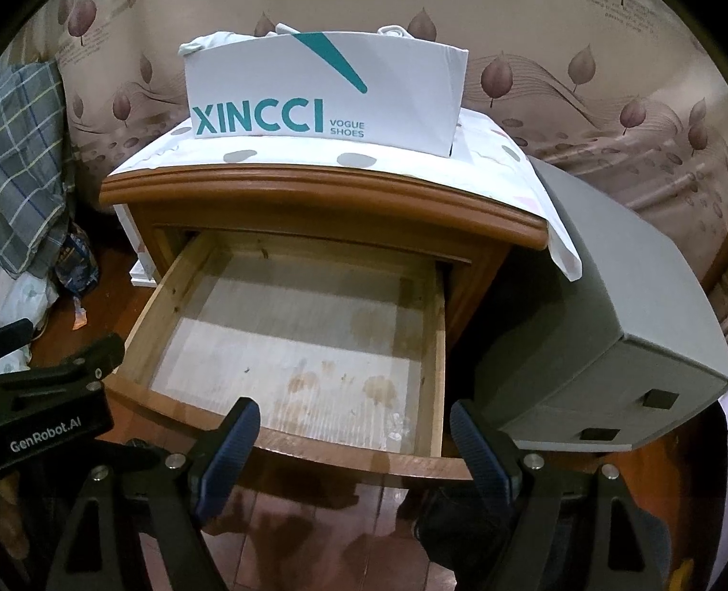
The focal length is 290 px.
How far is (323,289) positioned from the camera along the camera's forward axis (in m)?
0.428

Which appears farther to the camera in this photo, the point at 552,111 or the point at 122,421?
the point at 122,421

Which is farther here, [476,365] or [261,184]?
[476,365]

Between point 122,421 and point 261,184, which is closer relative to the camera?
point 261,184

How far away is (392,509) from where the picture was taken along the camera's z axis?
1.438 feet

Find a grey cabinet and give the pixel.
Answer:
[622,300]

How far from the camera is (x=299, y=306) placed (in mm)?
405

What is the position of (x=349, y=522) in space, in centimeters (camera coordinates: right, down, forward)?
(-2.2, 41.0, 41.6)

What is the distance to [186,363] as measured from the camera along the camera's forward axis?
1.081 ft

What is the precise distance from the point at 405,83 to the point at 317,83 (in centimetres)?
8.0

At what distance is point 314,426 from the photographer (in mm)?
300

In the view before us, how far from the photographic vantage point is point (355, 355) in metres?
0.363

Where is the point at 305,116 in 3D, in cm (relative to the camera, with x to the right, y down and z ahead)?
(-5.6, -17.9, 24.9)

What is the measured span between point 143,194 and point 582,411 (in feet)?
1.963

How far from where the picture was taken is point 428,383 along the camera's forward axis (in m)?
0.302

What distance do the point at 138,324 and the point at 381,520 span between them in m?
0.513

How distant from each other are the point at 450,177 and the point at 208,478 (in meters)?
0.245

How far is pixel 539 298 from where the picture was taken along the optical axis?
34.1cm
